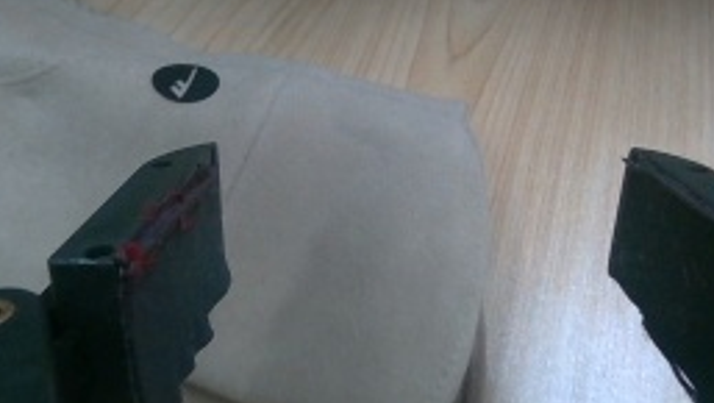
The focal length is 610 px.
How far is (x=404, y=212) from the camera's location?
0.12 metres

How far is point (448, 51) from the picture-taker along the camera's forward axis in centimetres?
19.1

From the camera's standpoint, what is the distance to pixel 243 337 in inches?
4.14

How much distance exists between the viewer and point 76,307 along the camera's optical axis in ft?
0.21

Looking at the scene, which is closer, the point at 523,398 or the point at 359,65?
the point at 523,398

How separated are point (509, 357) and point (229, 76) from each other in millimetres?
88

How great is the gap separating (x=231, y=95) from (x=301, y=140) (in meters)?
0.02

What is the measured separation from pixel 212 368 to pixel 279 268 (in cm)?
2.0

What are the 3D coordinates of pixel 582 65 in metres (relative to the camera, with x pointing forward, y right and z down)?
(0.190, 0.072, -0.044)

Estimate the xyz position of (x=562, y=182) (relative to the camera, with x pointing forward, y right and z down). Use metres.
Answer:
(0.165, 0.057, -0.005)

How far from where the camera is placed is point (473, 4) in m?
0.20

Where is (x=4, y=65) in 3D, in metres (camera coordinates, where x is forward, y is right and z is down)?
(0.121, -0.071, -0.028)

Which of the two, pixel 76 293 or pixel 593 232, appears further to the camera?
pixel 593 232

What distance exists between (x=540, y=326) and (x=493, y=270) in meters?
0.02

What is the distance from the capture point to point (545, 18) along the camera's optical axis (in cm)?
20.1

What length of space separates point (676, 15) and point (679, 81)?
0.03m

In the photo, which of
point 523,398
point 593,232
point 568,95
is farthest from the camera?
point 568,95

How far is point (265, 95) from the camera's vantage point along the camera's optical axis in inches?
4.90

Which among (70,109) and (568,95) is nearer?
(70,109)

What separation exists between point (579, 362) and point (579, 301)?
0.01m

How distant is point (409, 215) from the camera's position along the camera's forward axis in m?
0.12

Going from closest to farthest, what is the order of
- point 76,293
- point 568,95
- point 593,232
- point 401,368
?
point 76,293
point 401,368
point 593,232
point 568,95

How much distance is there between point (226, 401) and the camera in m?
0.11
